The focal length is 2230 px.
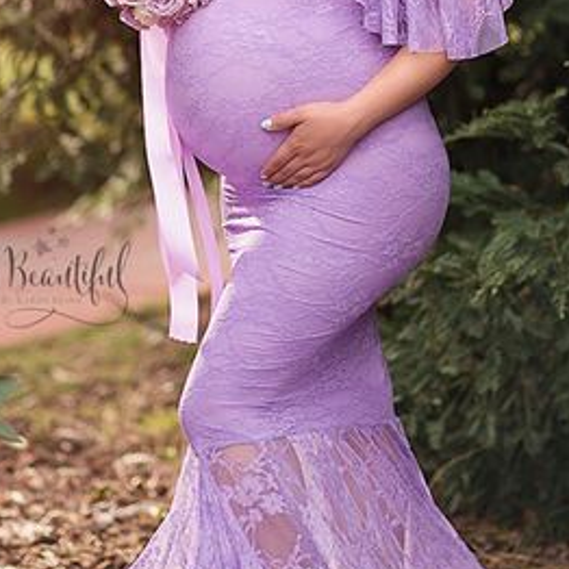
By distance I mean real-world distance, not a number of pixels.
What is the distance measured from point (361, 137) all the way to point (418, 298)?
6.29 ft

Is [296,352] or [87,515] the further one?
[87,515]

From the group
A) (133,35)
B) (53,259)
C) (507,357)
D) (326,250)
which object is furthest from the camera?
(53,259)

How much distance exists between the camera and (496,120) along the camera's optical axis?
17.4 ft

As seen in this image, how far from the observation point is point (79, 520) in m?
5.99

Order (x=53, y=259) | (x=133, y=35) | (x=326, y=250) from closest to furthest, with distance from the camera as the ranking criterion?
(x=326, y=250)
(x=133, y=35)
(x=53, y=259)

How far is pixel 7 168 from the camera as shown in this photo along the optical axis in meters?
7.03

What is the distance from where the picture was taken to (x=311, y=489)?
380 cm

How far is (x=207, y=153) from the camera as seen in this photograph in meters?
3.86

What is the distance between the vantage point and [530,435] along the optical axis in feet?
17.7

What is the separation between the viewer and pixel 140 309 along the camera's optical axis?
8.30m

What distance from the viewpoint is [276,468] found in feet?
12.4

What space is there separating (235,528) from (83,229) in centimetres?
552

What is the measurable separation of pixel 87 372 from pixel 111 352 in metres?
0.28

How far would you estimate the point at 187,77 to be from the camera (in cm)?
379

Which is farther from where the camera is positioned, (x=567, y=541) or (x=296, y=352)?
(x=567, y=541)

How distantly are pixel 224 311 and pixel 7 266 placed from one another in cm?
502

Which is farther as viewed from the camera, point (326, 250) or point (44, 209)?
point (44, 209)

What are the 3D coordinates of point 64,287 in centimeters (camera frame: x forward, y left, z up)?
(820, 81, -1)

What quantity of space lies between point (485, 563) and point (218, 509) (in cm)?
185

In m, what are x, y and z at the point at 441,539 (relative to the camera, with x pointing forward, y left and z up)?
(4.00, -0.28, -0.46)

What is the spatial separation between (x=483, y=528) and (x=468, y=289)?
27.9 inches

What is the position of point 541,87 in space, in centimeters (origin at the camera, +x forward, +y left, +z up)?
(622, -72, 55)
